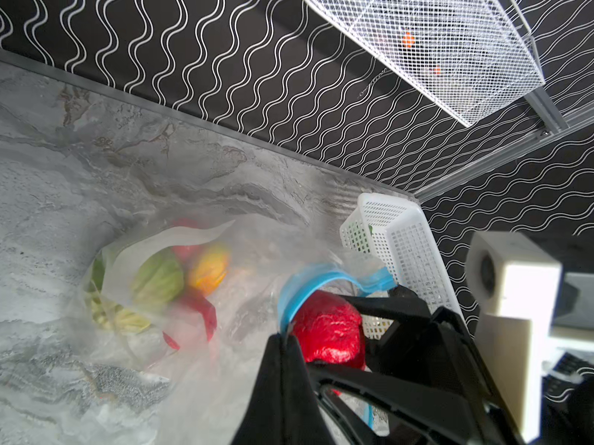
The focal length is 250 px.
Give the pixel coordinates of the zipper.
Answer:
(305,279)

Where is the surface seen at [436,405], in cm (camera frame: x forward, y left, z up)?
(12.5, -6.5, -8.0)

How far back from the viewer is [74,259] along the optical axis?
298mm

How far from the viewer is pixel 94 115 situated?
1.192ft

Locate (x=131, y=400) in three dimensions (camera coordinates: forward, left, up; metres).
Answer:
(0.292, 0.193, -0.194)

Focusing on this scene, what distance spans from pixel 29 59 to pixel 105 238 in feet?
0.963

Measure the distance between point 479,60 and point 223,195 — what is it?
42.6 centimetres

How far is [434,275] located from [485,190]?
398mm

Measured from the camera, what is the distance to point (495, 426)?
0.126m

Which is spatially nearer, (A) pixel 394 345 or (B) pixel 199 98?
(A) pixel 394 345

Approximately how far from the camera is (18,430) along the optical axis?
9.29 inches

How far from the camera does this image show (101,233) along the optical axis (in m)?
0.323

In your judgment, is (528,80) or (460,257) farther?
(460,257)

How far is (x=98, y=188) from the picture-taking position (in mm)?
337

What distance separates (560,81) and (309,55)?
571mm

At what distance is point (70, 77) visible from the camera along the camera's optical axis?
0.373m

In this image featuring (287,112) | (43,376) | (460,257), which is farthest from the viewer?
(460,257)

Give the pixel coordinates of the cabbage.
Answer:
[156, 279]

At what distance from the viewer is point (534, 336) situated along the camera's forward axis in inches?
4.58
